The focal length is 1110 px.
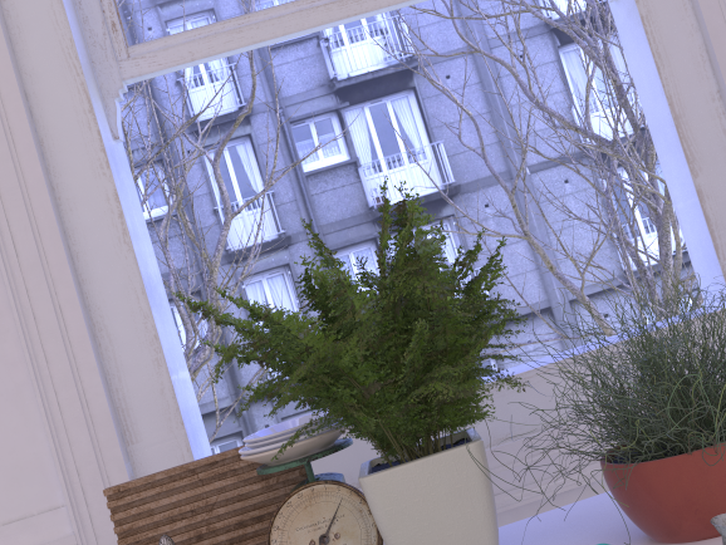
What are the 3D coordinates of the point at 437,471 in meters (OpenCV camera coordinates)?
(0.09, 0.25, 1.41)

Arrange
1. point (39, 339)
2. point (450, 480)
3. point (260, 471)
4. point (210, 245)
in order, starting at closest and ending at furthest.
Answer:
point (450, 480) < point (260, 471) < point (39, 339) < point (210, 245)

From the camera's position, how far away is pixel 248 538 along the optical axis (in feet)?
5.55

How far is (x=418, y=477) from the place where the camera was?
1405 mm

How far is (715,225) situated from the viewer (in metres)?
2.03

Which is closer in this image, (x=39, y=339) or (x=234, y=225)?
(x=39, y=339)

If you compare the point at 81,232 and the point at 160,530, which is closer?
the point at 160,530

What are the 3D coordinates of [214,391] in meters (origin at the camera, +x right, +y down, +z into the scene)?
(-0.52, 0.41, 3.99)

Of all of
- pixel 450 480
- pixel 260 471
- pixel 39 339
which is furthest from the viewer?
pixel 39 339

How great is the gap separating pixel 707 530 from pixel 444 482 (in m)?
0.33

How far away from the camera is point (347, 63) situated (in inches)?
212

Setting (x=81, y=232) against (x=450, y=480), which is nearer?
(x=450, y=480)

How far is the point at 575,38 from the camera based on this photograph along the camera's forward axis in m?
3.69

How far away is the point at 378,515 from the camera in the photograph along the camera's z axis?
1.41 m

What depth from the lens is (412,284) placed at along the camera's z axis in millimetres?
1347

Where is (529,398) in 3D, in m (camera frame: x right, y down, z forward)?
(0.30, 0.23, 2.03)

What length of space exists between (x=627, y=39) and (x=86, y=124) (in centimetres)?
105

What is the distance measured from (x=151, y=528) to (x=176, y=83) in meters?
3.98

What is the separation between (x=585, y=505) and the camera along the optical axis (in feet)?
5.45

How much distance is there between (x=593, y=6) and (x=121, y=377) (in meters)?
2.41

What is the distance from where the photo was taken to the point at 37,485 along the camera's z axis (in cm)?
201

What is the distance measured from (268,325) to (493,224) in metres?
3.97

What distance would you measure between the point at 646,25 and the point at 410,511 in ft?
3.63
